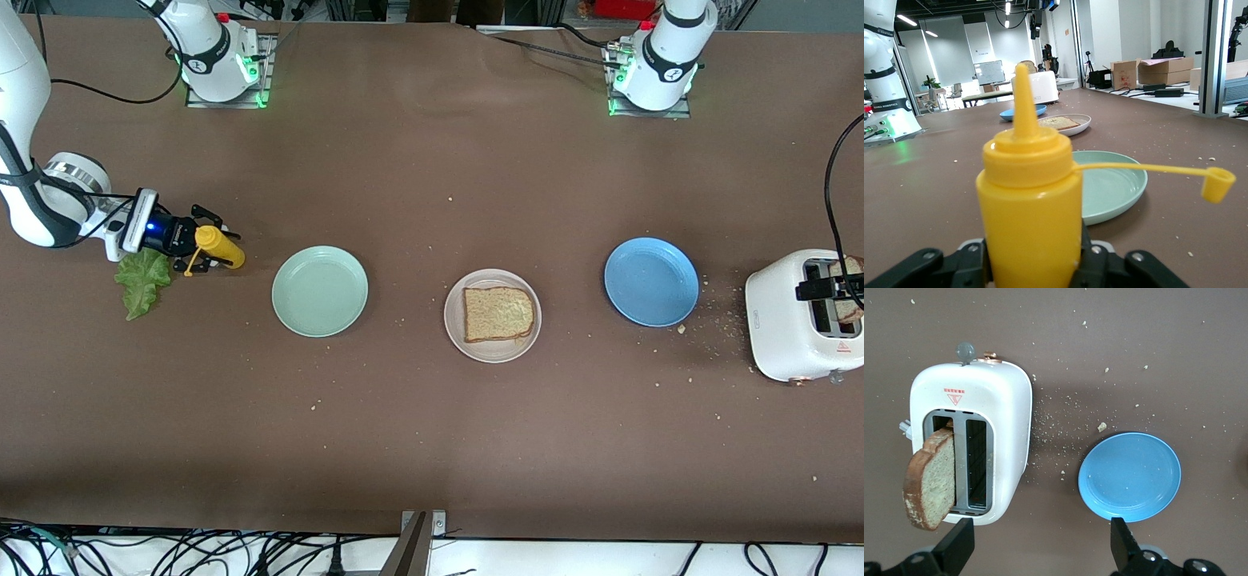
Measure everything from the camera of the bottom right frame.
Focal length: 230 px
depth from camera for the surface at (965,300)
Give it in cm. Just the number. 38.0
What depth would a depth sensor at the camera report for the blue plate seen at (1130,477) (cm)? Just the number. 47.2
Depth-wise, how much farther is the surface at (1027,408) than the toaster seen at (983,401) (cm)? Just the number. 10.5
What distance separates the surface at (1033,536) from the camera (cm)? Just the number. 53.6
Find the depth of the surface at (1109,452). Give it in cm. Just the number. 45.2
